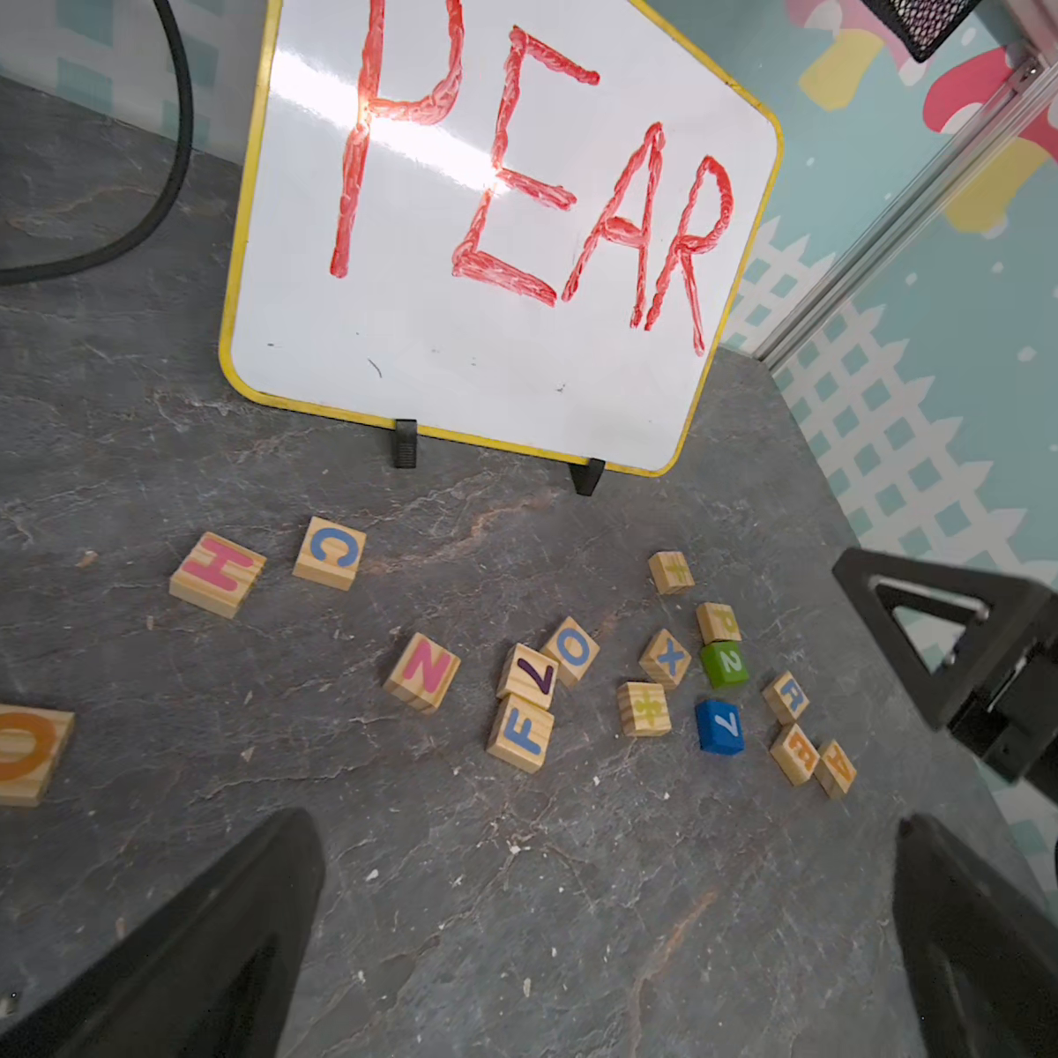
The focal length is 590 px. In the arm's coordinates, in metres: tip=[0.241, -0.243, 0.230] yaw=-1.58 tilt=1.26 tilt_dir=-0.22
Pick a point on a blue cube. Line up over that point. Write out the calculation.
Blue cube: at (718, 714)
Spot straight below the gripper: (297, 987)
Offset right in the picture ≈ 0.233 m
Offset up in the picture ≈ 0.156 m
Picture right, in the arm's axes = (cos(yaw), sin(yaw)) = (cos(-1.58), sin(-1.58)) = (-0.009, -1.000)
Picture up, in the arm's axes = (-sin(yaw), cos(yaw)) = (1.000, -0.009)
Move = offset right × picture right + offset up × picture up = 0.233 × (-0.009, -1.000) + 0.156 × (1.000, -0.009) = (0.154, -0.234) m
Goal = tip + move = (0.241, -0.243) + (0.154, -0.234) = (0.395, -0.477) m
Distance to move = √(0.154² + (-0.234)²) = 0.280 m
Lined up already (within 0.02 m)? 0.280 ≥ 0.02, so no
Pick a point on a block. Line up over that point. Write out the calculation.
Block: at (7, 743)
Spot straight below the gripper: (297, 987)
Offset right in the picture ≈ -0.125 m
Offset up in the picture ≈ 0.060 m
Picture right, in the arm's axes = (cos(yaw), sin(yaw)) = (cos(-1.58), sin(-1.58)) = (-0.009, -1.000)
Picture up, in the arm's axes = (-sin(yaw), cos(yaw)) = (1.000, -0.009)
Move = offset right × picture right + offset up × picture up = -0.125 × (-0.009, -1.000) + 0.060 × (1.000, -0.009) = (0.061, 0.124) m
Goal = tip + move = (0.241, -0.243) + (0.061, 0.124) = (0.302, -0.119) m
Distance to move = √(0.061² + 0.124²) = 0.138 m
Lined up already (within 0.02 m)? 0.138 ≥ 0.02, so no
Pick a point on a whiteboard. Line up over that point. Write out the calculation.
Whiteboard: at (401, 339)
Spot straight below the gripper: (297, 987)
Offset right in the picture ≈ -0.049 m (measured in the arm's xy plane; from this camera angle, the point appears right of the landing spot)
Offset up in the picture ≈ 0.292 m
Picture right, in the arm's axes = (cos(yaw), sin(yaw)) = (cos(-1.58), sin(-1.58)) = (-0.009, -1.000)
Picture up, in the arm's axes = (-sin(yaw), cos(yaw)) = (1.000, -0.009)
Move = offset right × picture right + offset up × picture up = -0.049 × (-0.009, -1.000) + 0.292 × (1.000, -0.009) = (0.292, 0.046) m
Goal = tip + move = (0.241, -0.243) + (0.292, 0.046) = (0.533, -0.197) m
Distance to move = √(0.292² + 0.046²) = 0.296 m
Lined up already (within 0.02 m)? 0.296 ≥ 0.02, so no
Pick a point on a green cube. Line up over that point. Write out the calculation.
Green cube: at (725, 663)
Spot straight below the gripper: (297, 987)
Offset right in the picture ≈ 0.246 m
Offset up in the picture ≈ 0.197 m
Picture right, in the arm's axes = (cos(yaw), sin(yaw)) = (cos(-1.58), sin(-1.58)) = (-0.009, -1.000)
Picture up, in the arm's axes = (-sin(yaw), cos(yaw)) = (1.000, -0.009)
Move = offset right × picture right + offset up × picture up = 0.246 × (-0.009, -1.000) + 0.197 × (1.000, -0.009) = (0.195, -0.248) m
Goal = tip + move = (0.241, -0.243) + (0.195, -0.248) = (0.436, -0.491) m
Distance to move = √(0.195² + (-0.248)²) = 0.315 m
Lined up already (within 0.02 m)? 0.315 ≥ 0.02, so no
